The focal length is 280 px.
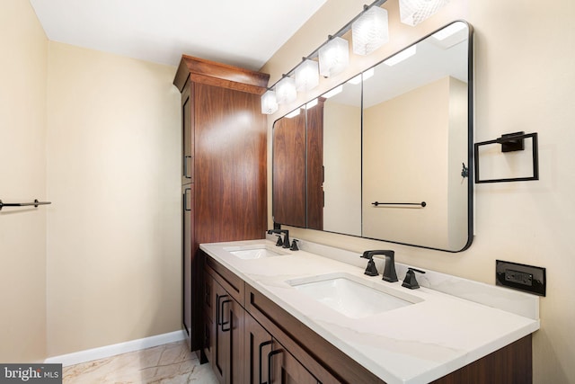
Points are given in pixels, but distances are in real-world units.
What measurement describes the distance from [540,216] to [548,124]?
27 centimetres

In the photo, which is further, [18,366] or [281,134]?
[281,134]

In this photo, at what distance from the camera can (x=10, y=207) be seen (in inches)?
57.6

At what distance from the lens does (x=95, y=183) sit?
2307 mm

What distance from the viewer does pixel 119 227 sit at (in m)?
2.38

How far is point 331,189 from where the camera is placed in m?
1.74

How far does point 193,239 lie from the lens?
7.29 feet

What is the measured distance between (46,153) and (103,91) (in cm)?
65

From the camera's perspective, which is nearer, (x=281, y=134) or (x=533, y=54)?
(x=533, y=54)

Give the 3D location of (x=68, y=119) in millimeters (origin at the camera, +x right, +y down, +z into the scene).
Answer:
(-1714, -570, 2227)

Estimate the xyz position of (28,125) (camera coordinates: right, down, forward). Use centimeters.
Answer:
(-159, -41, 175)

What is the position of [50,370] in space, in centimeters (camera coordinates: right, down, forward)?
(-165, 124, 198)

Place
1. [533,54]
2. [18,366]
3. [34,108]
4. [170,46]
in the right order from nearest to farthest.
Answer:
1. [533,54]
2. [18,366]
3. [34,108]
4. [170,46]

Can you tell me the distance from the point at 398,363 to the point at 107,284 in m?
2.47

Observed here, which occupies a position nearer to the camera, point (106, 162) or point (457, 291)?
point (457, 291)

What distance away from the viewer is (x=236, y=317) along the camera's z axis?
1475 millimetres

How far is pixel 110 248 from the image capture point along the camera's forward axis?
7.71 feet

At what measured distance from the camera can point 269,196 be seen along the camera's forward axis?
8.16ft

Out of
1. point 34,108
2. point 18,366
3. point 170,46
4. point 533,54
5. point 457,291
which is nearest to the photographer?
point 533,54

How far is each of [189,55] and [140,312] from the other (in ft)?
7.31

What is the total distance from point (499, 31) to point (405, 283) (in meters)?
0.95

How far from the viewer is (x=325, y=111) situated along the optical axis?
179cm

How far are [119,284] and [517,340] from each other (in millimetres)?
2619
